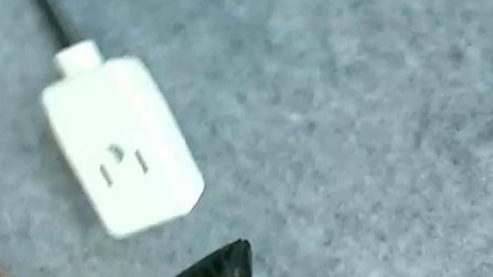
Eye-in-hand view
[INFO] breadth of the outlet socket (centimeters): 3.4
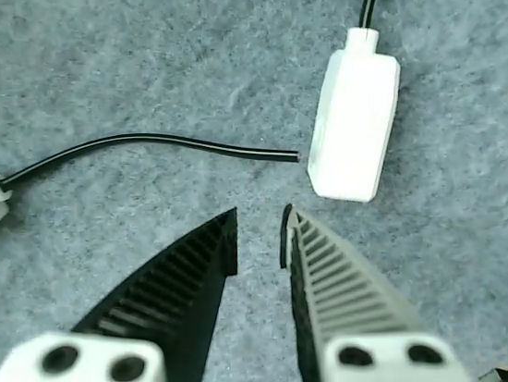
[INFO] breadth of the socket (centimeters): 2.5
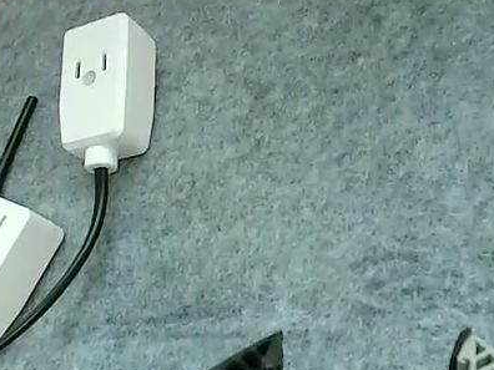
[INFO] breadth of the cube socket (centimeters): 3.3
